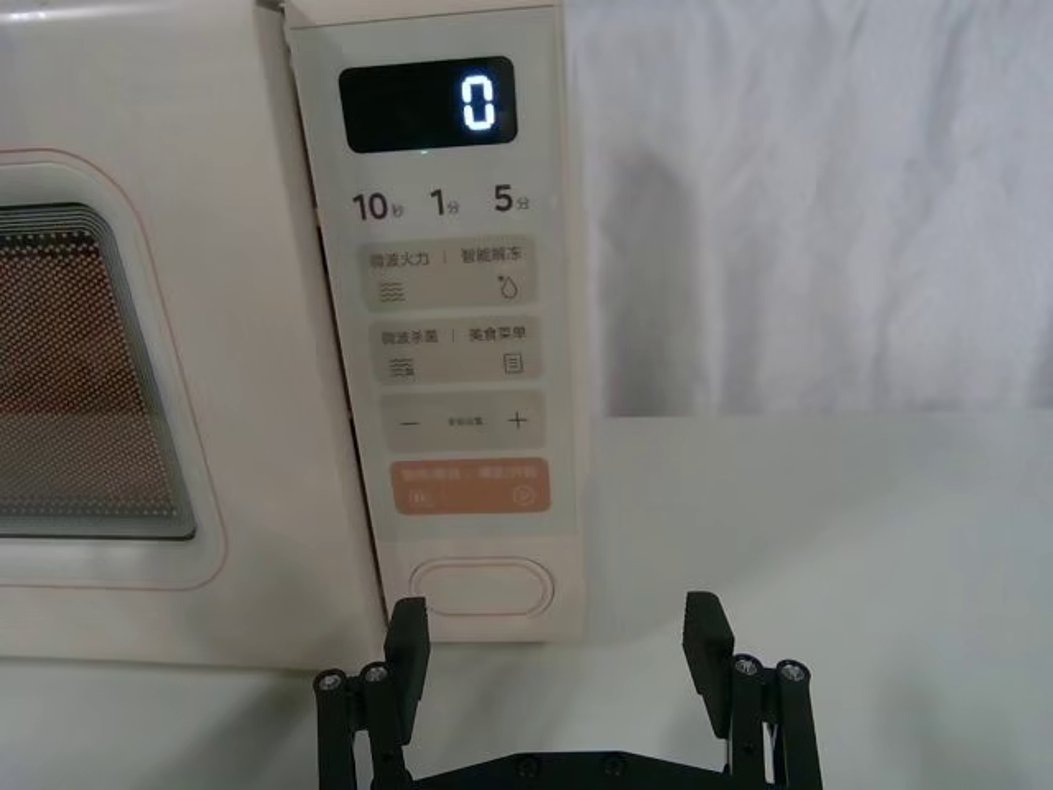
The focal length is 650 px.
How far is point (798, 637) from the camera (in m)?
0.282
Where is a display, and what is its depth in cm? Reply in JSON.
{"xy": [428, 107], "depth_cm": 19.3}
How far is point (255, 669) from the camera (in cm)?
28.1
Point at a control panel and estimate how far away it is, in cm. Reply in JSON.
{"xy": [453, 315], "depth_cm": 21.7}
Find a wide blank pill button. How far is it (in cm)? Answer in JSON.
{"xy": [484, 588], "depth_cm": 26.0}
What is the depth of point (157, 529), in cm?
25.9
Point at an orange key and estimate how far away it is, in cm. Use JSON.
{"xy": [469, 487], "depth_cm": 24.2}
